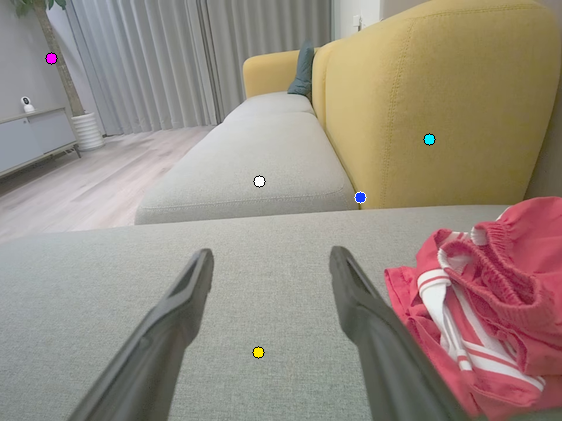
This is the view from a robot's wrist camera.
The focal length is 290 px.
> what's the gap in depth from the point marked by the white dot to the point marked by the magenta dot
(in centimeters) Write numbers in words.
two hundred twenty-eight centimetres
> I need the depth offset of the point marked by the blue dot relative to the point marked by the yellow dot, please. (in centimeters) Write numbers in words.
forty-five centimetres
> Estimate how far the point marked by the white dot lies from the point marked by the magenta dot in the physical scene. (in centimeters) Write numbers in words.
three hundred sixty-four centimetres
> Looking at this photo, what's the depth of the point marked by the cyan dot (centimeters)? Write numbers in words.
fifty-four centimetres
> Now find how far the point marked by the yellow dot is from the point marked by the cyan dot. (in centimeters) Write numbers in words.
forty-eight centimetres
